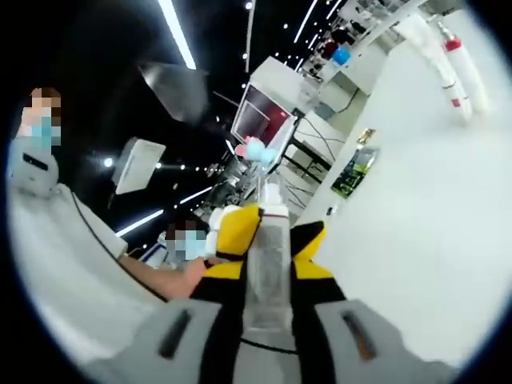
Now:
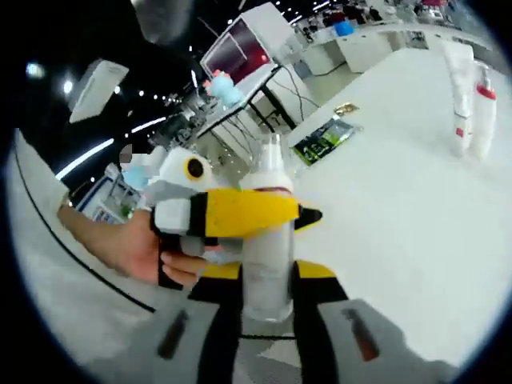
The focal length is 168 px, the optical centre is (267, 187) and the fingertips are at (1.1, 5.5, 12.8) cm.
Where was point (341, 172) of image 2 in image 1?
[373, 194]
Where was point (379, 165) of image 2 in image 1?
[403, 174]
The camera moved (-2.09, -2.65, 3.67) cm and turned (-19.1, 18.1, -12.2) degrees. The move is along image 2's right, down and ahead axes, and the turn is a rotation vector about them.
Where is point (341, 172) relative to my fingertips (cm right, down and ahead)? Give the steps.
In image 1: (373, 194)
Lens distortion: too large to triangulate
Depth by eye ≈ 28.8 cm
Right of the camera ≈ 13.6 cm
Down from the camera ≈ -2.8 cm
Offset = (right, down, depth) − fingertips = (13.6, -2.8, 28.8) − (1.1, 5.5, 12.8) = (12.5, -8.3, 16.0) cm
Is that point where the fingertips would close? no
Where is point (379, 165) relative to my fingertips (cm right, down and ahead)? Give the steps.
In image 1: (403, 174)
Lens distortion: too large to triangulate
Depth by eye ≈ 24.1 cm
Right of the camera ≈ 19.3 cm
Down from the camera ≈ -3.8 cm
Offset = (right, down, depth) − fingertips = (19.3, -3.8, 24.1) − (1.1, 5.5, 12.8) = (18.2, -9.3, 11.3) cm
Is that point where the fingertips would close? no
